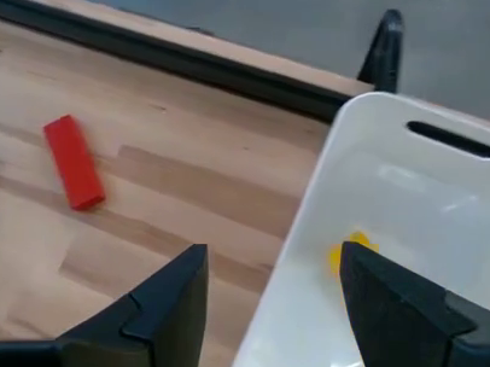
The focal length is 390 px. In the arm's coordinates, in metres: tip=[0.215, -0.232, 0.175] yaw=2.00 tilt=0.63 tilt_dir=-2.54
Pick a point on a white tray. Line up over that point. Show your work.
White tray: at (460, 214)
Going straight down, the gripper lands at: (285, 281)
Gap right in the picture: about 0.132 m
Gap up in the picture: about 0.047 m
Picture right, in the arm's axes = (cos(yaw), sin(yaw)) = (cos(2.00), sin(2.00)) = (-0.416, 0.909)
Picture up, in the arm's axes = (-sin(yaw), cos(yaw)) = (-0.909, -0.416)
Move = gap right * picture right + gap up * picture up = 0.132 * (-0.416, 0.909) + 0.047 * (-0.909, -0.416) = (-0.098, 0.100) m
New position = tip + move = (0.215, -0.232) + (-0.098, 0.100) = (0.117, -0.132) m
Length of the move = sqrt((-0.098)^2 + 0.100^2) = 0.140 m
Lined up before the move (within 0.02 m)? 0.140 >= 0.02, so no
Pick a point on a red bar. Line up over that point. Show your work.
Red bar: at (66, 141)
Going straight down, the gripper lands at: (285, 281)
Gap right in the picture: about -0.172 m
Gap up in the picture: about 0.110 m
Picture right, in the arm's axes = (cos(yaw), sin(yaw)) = (cos(2.00), sin(2.00)) = (-0.416, 0.909)
Picture up, in the arm's axes = (-sin(yaw), cos(yaw)) = (-0.909, -0.416)
Move = gap right * picture right + gap up * picture up = -0.172 * (-0.416, 0.909) + 0.110 * (-0.909, -0.416) = (-0.028, -0.202) m
New position = tip + move = (0.215, -0.232) + (-0.028, -0.202) = (0.187, -0.434) m
Length of the move = sqrt((-0.028)^2 + (-0.202)^2) = 0.204 m
Lined up before the move (within 0.02 m)? 0.204 >= 0.02, so no
